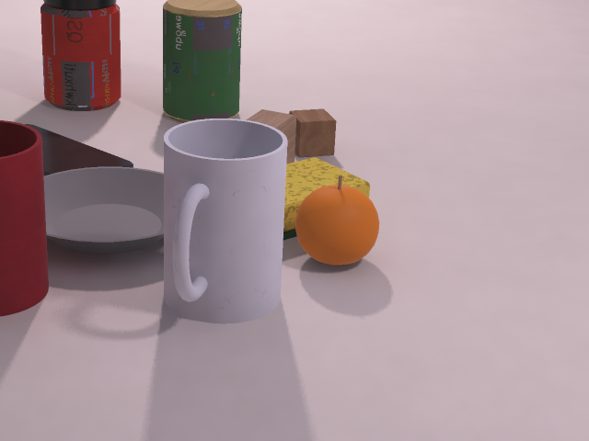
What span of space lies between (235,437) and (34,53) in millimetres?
776

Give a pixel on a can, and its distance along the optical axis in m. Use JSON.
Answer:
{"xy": [202, 59], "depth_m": 1.069}

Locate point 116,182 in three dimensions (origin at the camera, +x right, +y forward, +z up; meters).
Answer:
(-0.141, 0.918, 0.030)

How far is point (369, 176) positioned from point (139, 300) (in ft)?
0.97

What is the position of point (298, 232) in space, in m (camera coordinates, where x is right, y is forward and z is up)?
(0.003, 0.820, -0.009)

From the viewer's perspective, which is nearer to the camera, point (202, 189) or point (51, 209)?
point (202, 189)

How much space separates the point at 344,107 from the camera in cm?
116.9

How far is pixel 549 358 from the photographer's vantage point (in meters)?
0.72

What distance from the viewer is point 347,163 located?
1.02 metres

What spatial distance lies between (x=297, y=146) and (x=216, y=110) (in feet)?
0.35

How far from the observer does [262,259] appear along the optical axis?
739 mm

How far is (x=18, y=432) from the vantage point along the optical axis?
62.5 cm

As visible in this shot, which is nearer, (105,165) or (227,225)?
(227,225)

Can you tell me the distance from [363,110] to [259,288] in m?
0.45

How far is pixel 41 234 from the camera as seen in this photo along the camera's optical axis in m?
0.75

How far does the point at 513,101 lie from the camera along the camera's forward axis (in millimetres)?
1211

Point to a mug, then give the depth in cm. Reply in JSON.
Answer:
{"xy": [224, 219], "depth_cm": 71.6}

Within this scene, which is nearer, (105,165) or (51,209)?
(51,209)

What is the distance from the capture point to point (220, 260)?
2.386 ft
